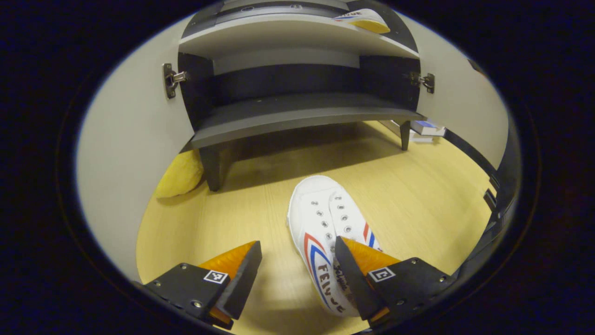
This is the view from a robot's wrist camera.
Which object, the wooden floor at pixel <418, 195> or the surface at <263, 241>, has more distance to the camera?
Answer:
wooden floor at pixel <418, 195>
What's the depth to the cabinet leg at pixel <213, 167>, in centimeters? Round it.
Answer:
22
What distance separates the wooden floor at pixel <418, 195> from the surface at <240, 218>, in centimeters? Round it.
Answer:
29
How far into the scene is the surface at <255, 189>, counting from the camera, in centimeters? Round it.
Answer:
23
Which is farther away in this picture, the surface at <404, 125> or the surface at <405, 178>?
Answer:
surface at <404, 125>
